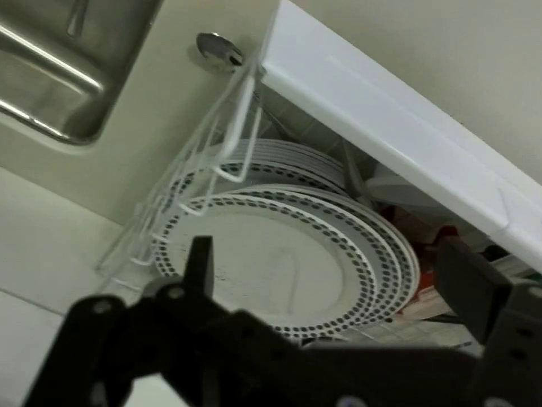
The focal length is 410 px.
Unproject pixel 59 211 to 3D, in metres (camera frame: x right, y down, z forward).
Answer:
(-0.287, 0.010, 0.547)

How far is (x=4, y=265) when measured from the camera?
495 mm

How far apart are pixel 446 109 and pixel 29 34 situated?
416mm

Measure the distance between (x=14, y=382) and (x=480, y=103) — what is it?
56.9cm

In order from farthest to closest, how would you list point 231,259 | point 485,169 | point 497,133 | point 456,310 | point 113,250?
point 113,250, point 231,259, point 497,133, point 485,169, point 456,310

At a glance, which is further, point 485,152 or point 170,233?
point 170,233

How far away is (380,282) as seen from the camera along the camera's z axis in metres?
0.467

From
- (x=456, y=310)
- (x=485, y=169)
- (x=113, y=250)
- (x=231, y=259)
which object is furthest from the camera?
(x=113, y=250)

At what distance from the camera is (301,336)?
552 mm

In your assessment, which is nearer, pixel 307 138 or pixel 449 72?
pixel 449 72

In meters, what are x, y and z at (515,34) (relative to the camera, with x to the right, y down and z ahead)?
(0.191, -0.132, 0.337)

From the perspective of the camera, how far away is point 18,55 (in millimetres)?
425

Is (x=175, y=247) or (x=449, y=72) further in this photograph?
(x=175, y=247)

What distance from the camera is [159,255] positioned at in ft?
1.625

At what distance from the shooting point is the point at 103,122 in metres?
0.463

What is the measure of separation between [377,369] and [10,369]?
0.516m

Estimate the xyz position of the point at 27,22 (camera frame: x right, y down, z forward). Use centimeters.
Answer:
(-24.2, -18.0, 39.8)

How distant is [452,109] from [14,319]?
53.4 cm

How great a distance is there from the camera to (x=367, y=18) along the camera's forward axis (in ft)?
1.121

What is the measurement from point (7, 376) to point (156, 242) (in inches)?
8.93

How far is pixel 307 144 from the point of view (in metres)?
0.441

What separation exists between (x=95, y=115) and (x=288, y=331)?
362 mm

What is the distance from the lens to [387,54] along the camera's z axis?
0.362 meters
